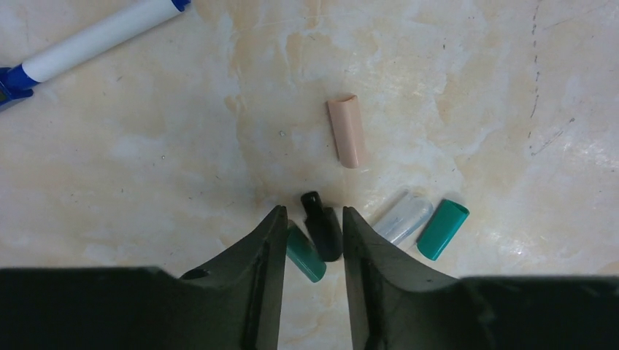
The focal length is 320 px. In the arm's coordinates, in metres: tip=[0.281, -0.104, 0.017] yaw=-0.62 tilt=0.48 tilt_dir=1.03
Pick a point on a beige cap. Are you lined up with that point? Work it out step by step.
Beige cap: at (344, 112)
Spot straight below the gripper: (315, 209)
Error right in the picture ≈ 0.012 m
Error up in the picture ≈ 0.048 m
Picture right, in the arm's axes = (cos(yaw), sin(yaw)) = (cos(-0.62), sin(-0.62)) = (0.814, -0.581)
Picture up, in the arm's axes = (-sin(yaw), cos(yaw)) = (0.581, 0.814)
Move = error right × picture right + error up × picture up = 0.012 × (0.814, -0.581) + 0.048 × (0.581, 0.814) = (0.038, 0.032) m
Target = tip + move = (0.281, -0.104) + (0.038, 0.032) = (0.319, -0.072) m
Distance to move = √(0.038² + 0.032²) = 0.050 m
Lined up (within 0.02 m)? 0.050 ≥ 0.02, so no
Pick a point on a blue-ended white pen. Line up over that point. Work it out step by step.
Blue-ended white pen: at (134, 20)
Spot straight below the gripper: (315, 209)
Error right in the picture ≈ -0.068 m
Error up in the picture ≈ 0.084 m
Picture right, in the arm's axes = (cos(yaw), sin(yaw)) = (cos(-0.62), sin(-0.62)) = (0.814, -0.581)
Picture up, in the arm's axes = (-sin(yaw), cos(yaw)) = (0.581, 0.814)
Move = error right × picture right + error up × picture up = -0.068 × (0.814, -0.581) + 0.084 × (0.581, 0.814) = (-0.007, 0.108) m
Target = tip + move = (0.281, -0.104) + (-0.007, 0.108) = (0.274, 0.004) m
Distance to move = √((-0.007)² + 0.108²) = 0.108 m
Lined up before moving (within 0.02 m)? 0.108 ≥ 0.02, so no
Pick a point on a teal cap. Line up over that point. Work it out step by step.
Teal cap: at (450, 215)
Spot straight below the gripper: (315, 209)
Error right in the picture ≈ 0.066 m
Error up in the picture ≈ -0.002 m
Picture right, in the arm's axes = (cos(yaw), sin(yaw)) = (cos(-0.62), sin(-0.62)) = (0.814, -0.581)
Picture up, in the arm's axes = (-sin(yaw), cos(yaw)) = (0.581, 0.814)
Move = error right × picture right + error up × picture up = 0.066 × (0.814, -0.581) + (-0.002) × (0.581, 0.814) = (0.053, -0.040) m
Target = tip + move = (0.281, -0.104) + (0.053, -0.040) = (0.334, -0.144) m
Distance to move = √(0.053² + (-0.040)²) = 0.066 m
Lined up before moving (within 0.02 m)? 0.066 ≥ 0.02, so no
